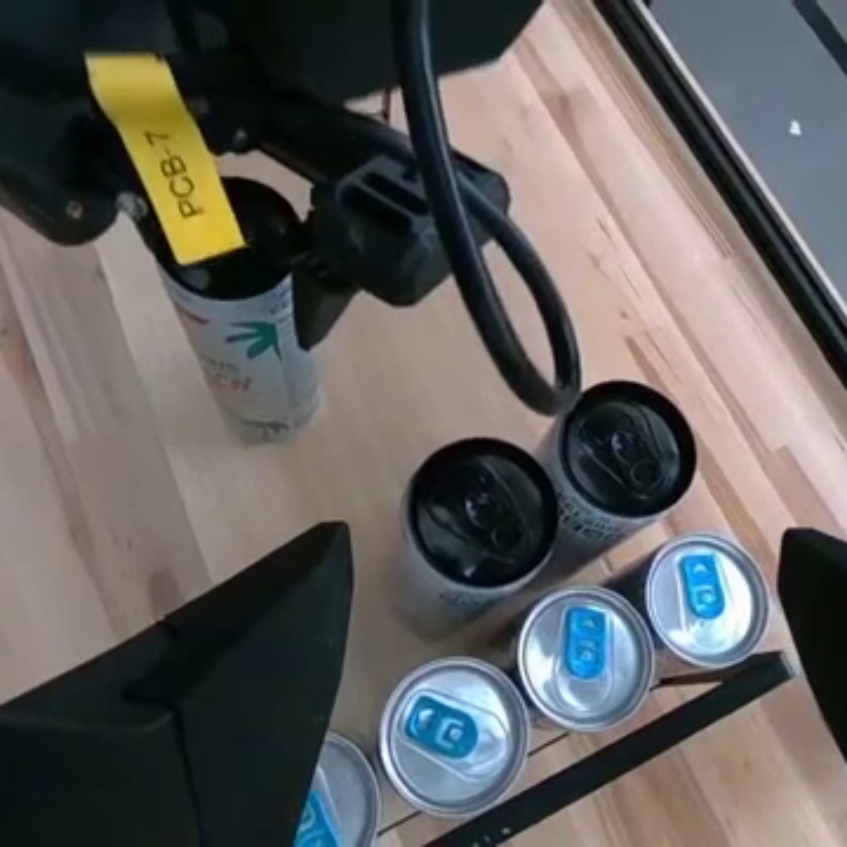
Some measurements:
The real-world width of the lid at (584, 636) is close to 5.0 centimeters.
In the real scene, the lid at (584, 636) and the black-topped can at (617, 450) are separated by 7.0 centimeters, point to point.
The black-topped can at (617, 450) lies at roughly 28.8 centimeters from the camera.
